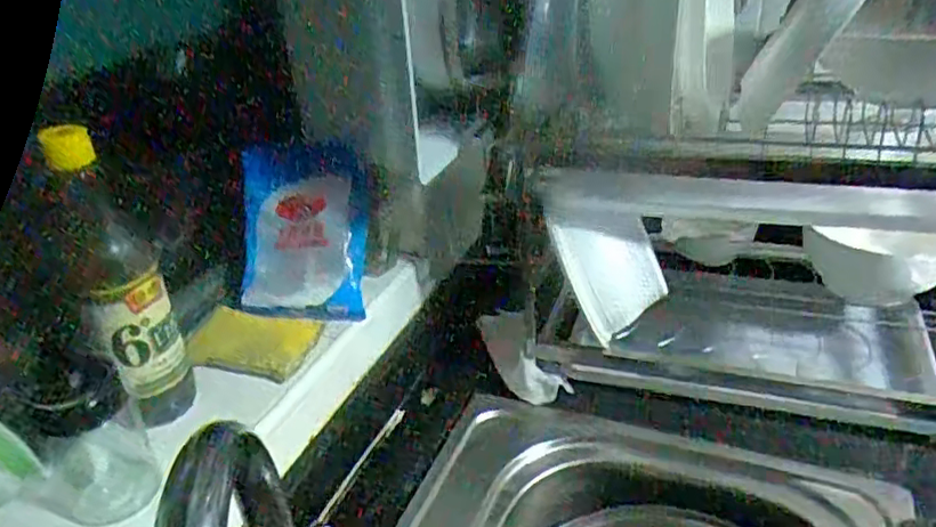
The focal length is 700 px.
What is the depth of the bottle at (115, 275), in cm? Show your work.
Opposite edges: (64, 124), (163, 426)
Actual size ≈ 24.4 cm
Size in pixels = √((163 - 64)² + (426 - 124)²) = 318 px
Depth = focal length × actual size / size in pixels = 700 × 24.4 / 318 = 53.7 cm
